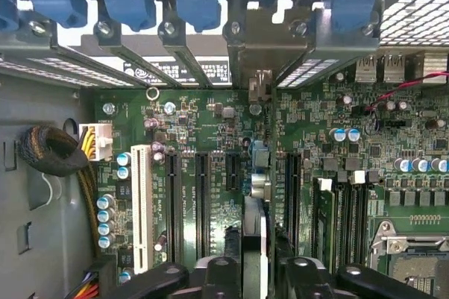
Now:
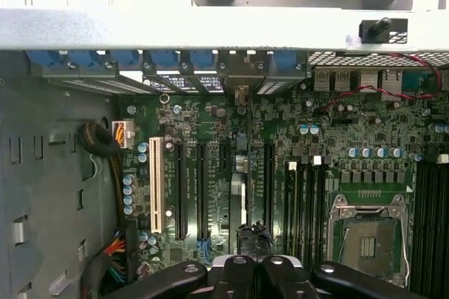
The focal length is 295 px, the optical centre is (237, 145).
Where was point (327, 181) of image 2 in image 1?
[369, 203]
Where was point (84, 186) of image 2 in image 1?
[34, 216]
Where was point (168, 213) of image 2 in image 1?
[158, 246]
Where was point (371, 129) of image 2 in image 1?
[428, 134]
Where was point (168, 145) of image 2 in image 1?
[157, 156]
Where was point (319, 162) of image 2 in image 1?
[362, 180]
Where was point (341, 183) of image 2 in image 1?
[388, 206]
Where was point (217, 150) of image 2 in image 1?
[223, 162]
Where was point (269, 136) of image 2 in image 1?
[292, 143]
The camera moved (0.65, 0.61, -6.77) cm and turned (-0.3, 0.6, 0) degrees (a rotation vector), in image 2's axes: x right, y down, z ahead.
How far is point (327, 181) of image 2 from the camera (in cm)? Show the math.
Same point in image 1: (369, 203)
Lens distortion: small
Corrected for the turn = (369, 203) rotated by (0.3, -0.6, 0) degrees = (365, 201)
Parallax in x = 365 - 327 = 38 px
Pixels from centre = 365 - 237 = 128 px
Depth = (focal length × move right - pixels from centre × move ahead) / parallax = (295 × 0.65 - 128 × (-6.77)) / 38 = (191.75 - (-866.56)) / 38 = 1058.31 / 38 = 27.9 cm
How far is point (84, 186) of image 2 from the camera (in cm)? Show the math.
Same point in image 1: (34, 216)
Lens distortion: small
Corrected for the turn = (34, 216) rotated by (0.3, -0.6, 0) degrees = (30, 215)
Parallax in x = 30 - 84 = -54 px
Pixels from centre = 30 - 237 = -207 px
Depth = (focal length × move right - pixels from centre × move ahead) / parallax = (295 × 0.65 - (-207) × (-6.77)) / (-54) = (191.75 - 1401.39) / (-54) = -1209.64 / (-54) = 22.4 cm
